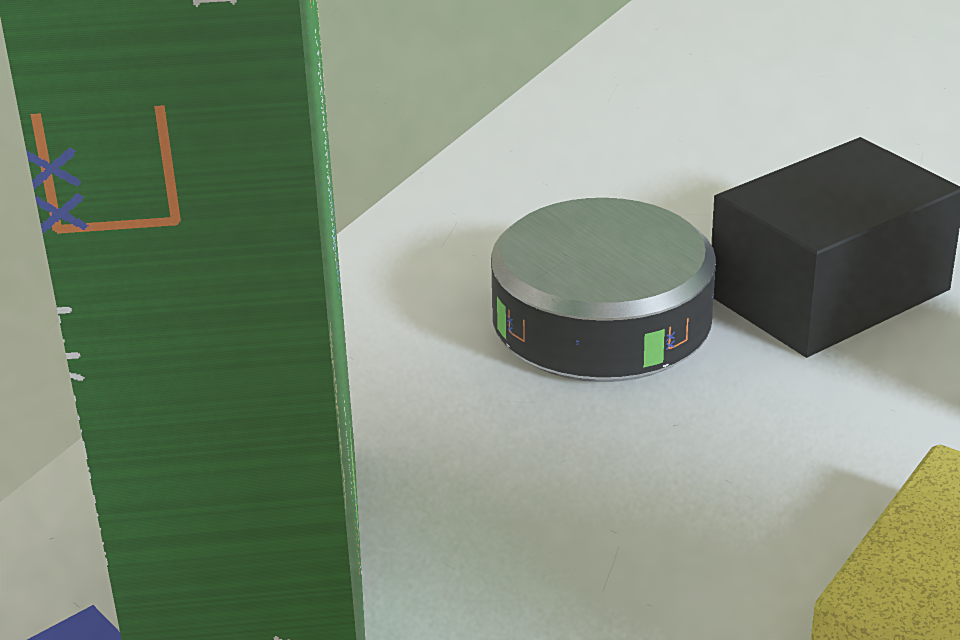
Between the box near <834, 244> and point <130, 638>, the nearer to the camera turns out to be point <130, 638>.
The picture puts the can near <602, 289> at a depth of 24.2 in.
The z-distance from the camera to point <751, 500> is 22.3 in.
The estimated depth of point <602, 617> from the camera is 20.6 in.
